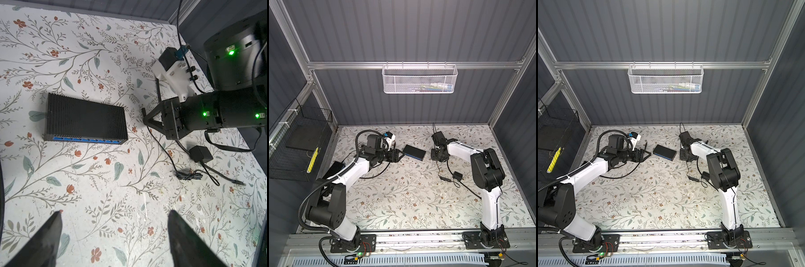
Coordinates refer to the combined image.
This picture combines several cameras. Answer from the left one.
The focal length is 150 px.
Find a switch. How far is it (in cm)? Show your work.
Pixel: (85, 118)
Opposite edges: (46, 116), (126, 124)
Size in pixels = sqrt((126 - 46)**2 + (124 - 116)**2) = 80 px
Real size ~ 14.0 cm
Depth = focal length * real size / size in pixels = 150 * 14.0 / 80 = 26.2 cm
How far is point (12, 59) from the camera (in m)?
0.25
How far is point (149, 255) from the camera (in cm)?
25.1
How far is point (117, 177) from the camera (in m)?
0.27
